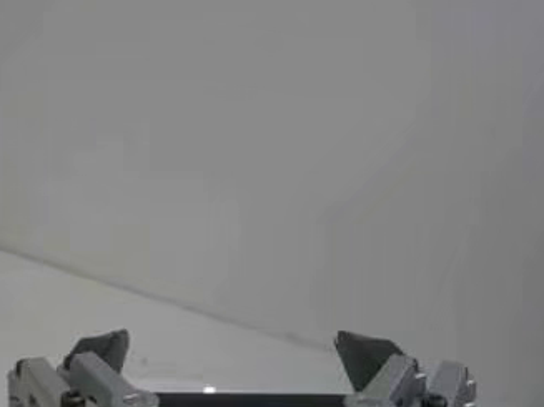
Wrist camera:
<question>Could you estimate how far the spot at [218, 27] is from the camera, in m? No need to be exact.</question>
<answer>0.50 meters.</answer>
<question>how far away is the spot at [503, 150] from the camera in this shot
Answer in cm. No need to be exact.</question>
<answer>47 centimeters.</answer>
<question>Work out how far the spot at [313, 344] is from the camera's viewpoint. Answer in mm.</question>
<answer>527 millimeters.</answer>
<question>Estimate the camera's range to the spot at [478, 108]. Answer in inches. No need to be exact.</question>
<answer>18 inches.</answer>
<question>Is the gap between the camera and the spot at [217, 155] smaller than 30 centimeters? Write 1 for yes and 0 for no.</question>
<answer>0</answer>
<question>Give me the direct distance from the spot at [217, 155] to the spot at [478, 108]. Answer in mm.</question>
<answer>227 millimeters.</answer>
